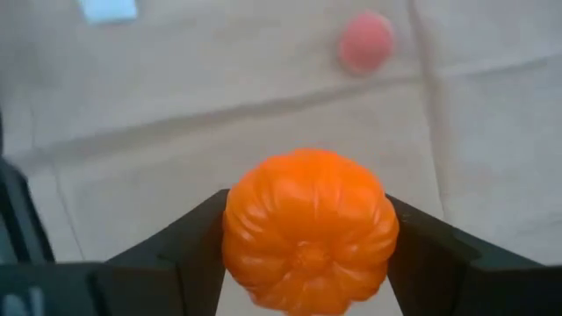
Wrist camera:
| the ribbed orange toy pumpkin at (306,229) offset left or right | 3 millimetres to the left |
